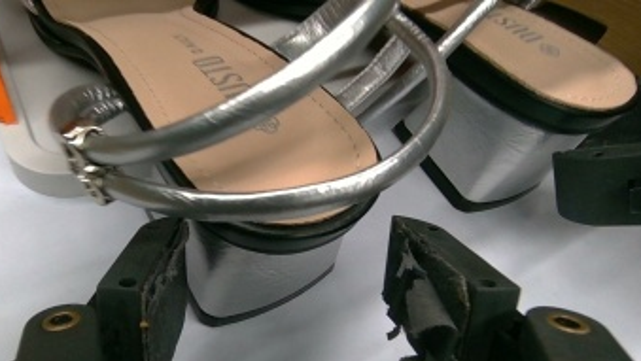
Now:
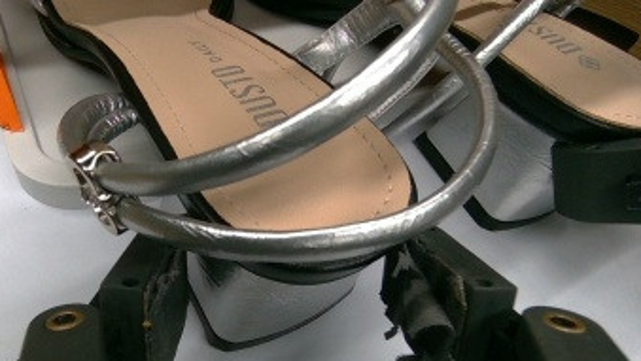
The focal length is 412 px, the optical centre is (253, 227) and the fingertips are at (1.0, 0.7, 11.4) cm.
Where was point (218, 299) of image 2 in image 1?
[205, 278]
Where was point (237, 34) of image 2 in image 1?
[218, 29]
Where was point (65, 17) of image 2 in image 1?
[55, 16]
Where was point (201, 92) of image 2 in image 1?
[183, 81]
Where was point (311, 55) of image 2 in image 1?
[288, 47]
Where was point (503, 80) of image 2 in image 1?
[471, 68]
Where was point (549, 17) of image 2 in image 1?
[515, 9]
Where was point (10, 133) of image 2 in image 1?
[4, 125]
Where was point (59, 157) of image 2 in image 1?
[52, 146]
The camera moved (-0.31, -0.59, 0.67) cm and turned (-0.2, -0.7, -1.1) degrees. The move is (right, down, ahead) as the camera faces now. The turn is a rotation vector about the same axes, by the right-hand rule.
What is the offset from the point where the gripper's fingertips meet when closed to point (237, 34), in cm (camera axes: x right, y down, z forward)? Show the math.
Match in image 1: (218, 29)
Lens distortion: small
Corrected for the turn = (218, 29) rotated by (0.2, 0.7, 1.1) degrees = (227, 27)
Shift in x = 227 - 237 = -10 px
Pixels from centre = 227 - 253 = -26 px
Depth = (focal length × move right - pixels from centre × move ahead) / shift = (412 × (-0.31) - (-26) × 0.67) / (-10) = (-127.72 - (-17.42)) / (-10) = -110.3 / (-10) = 11.0 cm
Right of the camera = (x - centre x) × depth / focal length = (237 - 253) × 11.0 / 412 = -0.4 cm
Down from the camera = (y - centre y) × depth / focal length = (34 - 227) × 11.0 / 412 = -5.2 cm
From the fingertips = (right, down, depth) - fingertips = (-0.4, -5.2, 11.0) - (1.0, 0.7, 11.4) = (-1.4, -5.9, -0.4) cm
Between the fingers? no
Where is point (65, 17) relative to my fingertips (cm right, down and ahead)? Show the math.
Match in image 1: (55, 16)
Lens distortion: small
Corrected for the turn = (55, 16) rotated by (0.2, 0.7, 1.1) degrees = (65, 12)
Shift in y = 12 - 17 = -5 px, too small to triangulate
Depth by eye ≈ 11.5 cm
Right of the camera = (x - centre x) × depth / focal length = (65 - 253) × 11.5 / 412 = -5.2 cm
Down from the camera = (y - centre y) × depth / focal length = (17 - 227) × 11.5 / 412 = -5.9 cm
From the fingertips = (right, down, depth) - fingertips = (-5.2, -5.9, 11.5) - (1.0, 0.7, 11.4) = (-6.2, -6.6, 0.1) cm
Between the fingers? no
